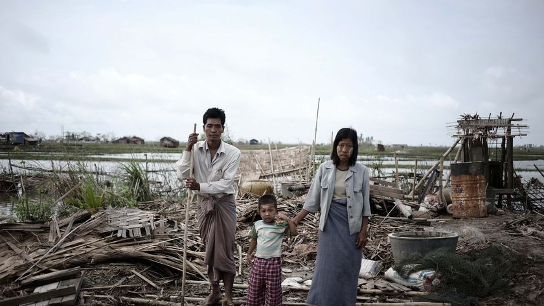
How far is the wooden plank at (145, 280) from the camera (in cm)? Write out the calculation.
Endpoints: (130, 269), (159, 289)
Physical size ≈ 39.3 cm
Size in the image = √((159 - 130)² + (289 - 269)²) = 35 px
Focal length ≈ 390 px
Depth = focal length · physical size / size in the image = 390 · 39.3 / 35 = 437.9 cm
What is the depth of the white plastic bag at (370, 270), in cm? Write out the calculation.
Endpoints: (360, 265), (381, 269)
Physical size ≈ 27.3 cm
Size in the image = √((381 - 360)² + (269 - 265)²) = 21 px
Depth = focal length · physical size / size in the image = 390 · 27.3 / 21 = 507.0 cm
